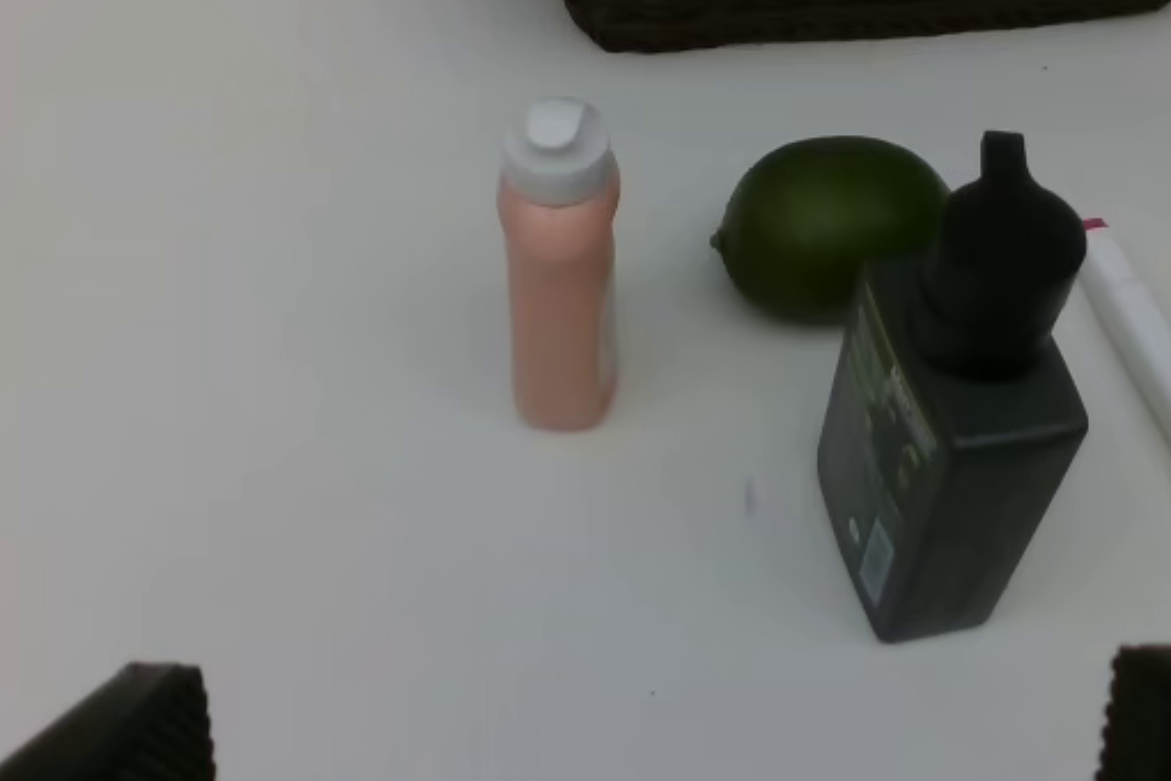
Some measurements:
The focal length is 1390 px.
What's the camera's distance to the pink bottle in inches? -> approximately 15.0in
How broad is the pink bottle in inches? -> approximately 1.2in
